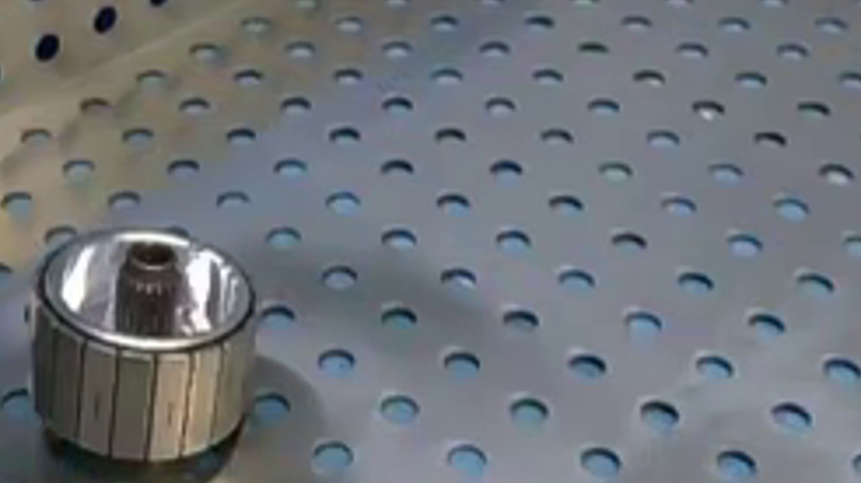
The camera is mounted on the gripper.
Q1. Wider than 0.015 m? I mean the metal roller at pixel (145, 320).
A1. Yes

